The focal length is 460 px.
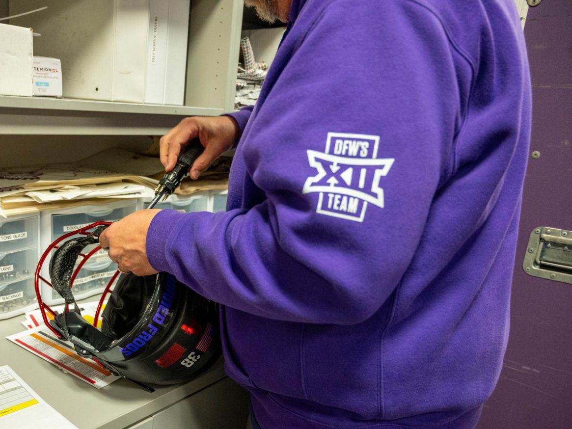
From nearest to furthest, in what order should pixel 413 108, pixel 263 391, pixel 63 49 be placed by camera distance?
1. pixel 413 108
2. pixel 263 391
3. pixel 63 49

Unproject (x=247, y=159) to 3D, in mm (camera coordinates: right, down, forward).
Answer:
(-47, -68, 560)

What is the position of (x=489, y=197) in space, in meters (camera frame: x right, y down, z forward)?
(0.24, -0.02, 0.53)

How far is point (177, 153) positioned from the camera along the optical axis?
101 centimetres

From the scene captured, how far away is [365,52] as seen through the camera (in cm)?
48

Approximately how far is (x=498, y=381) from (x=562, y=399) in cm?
19

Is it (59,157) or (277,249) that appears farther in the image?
(59,157)

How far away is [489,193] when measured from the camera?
53 cm

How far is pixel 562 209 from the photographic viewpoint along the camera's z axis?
1.41 m

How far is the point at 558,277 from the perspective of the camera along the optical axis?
56.3 inches

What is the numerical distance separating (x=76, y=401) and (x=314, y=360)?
0.46 metres

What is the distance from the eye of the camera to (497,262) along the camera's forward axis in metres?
0.66

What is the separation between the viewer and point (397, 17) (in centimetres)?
48

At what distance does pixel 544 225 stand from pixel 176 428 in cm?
123

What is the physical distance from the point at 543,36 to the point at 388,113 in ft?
3.98

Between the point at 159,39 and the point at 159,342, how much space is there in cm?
80

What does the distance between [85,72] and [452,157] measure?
993mm

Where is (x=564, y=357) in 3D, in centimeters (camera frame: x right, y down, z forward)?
(88, 45, 145)

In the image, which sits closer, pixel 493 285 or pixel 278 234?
pixel 278 234

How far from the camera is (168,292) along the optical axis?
2.61ft

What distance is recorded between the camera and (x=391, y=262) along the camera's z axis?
18.8 inches

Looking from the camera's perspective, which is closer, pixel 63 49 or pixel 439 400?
pixel 439 400

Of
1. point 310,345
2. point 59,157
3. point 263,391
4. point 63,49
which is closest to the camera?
point 310,345
